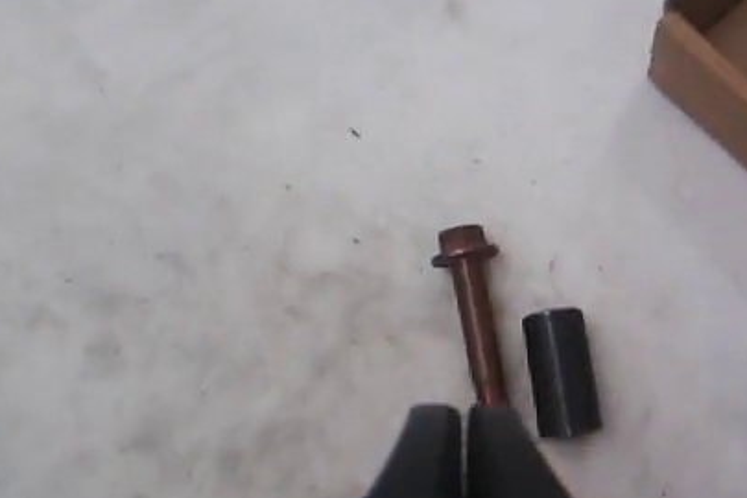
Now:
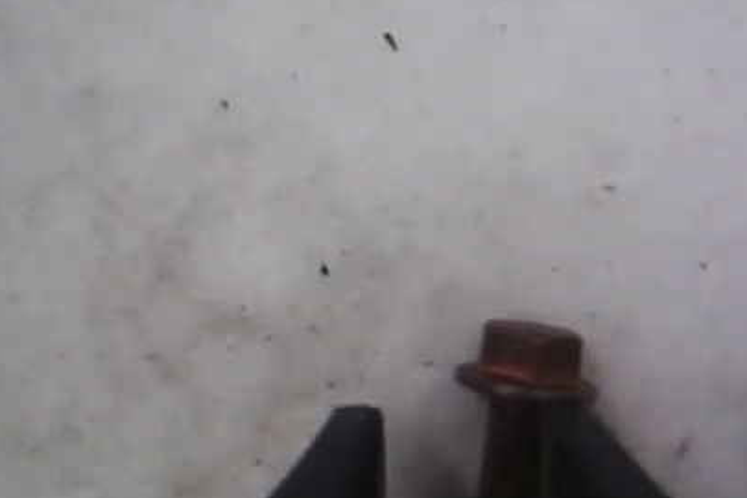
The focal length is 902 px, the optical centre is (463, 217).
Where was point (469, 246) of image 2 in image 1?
[420, 210]
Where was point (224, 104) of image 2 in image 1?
[286, 186]
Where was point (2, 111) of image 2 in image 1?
[185, 224]
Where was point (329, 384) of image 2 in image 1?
[375, 295]
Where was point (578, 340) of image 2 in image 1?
[480, 226]
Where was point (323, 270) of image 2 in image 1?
[356, 241]
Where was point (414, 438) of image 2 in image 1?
[423, 305]
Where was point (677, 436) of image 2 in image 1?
[547, 262]
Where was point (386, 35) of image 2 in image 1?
[351, 131]
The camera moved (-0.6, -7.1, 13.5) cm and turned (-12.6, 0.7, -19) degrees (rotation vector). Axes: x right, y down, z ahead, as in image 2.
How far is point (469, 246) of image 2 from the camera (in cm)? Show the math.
Same point in image 1: (420, 210)
Lens distortion: small
Without the rotation = (420, 210) rotated by (12.6, -0.7, 19) degrees = (446, -4)
Parallax in y = -4 − 246 = -250 px
Pixels from centre = -4 − 217 = -221 px
Depth = (focal length × move down − pixels from centre × move ahead) / parallax = (902 × (-7.1) − (-221) × 13.5) / (-250) = (-6404.2 − (-2983.5)) / (-250) = -3420.7 / (-250) = 13.7 cm
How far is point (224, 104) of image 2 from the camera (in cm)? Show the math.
Same point in image 1: (286, 186)
Lens distortion: small
Without the rotation = (286, 186) rotated by (12.6, -0.7, 19) degrees = (322, -75)
Parallax in y = -75 − 104 = -179 px
Pixels from centre = -75 − 217 = -292 px
Depth = (focal length × move down − pixels from centre × move ahead) / parallax = (902 × (-7.1) − (-292) × 13.5) / (-179) = (-6404.2 − (-3942)) / (-179) = -2462.2 / (-179) = 13.8 cm
